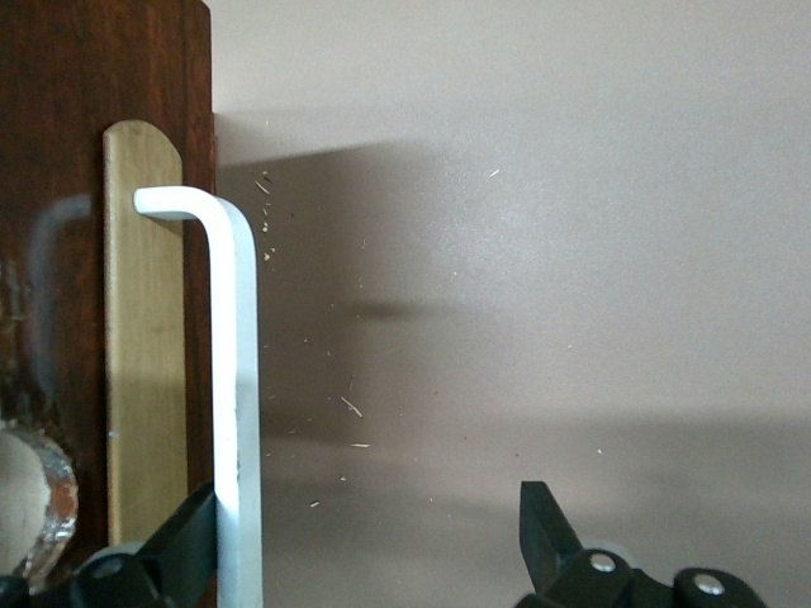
For the next grasp on the white handle, shift left or shift right? Format: JSON
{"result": "left"}
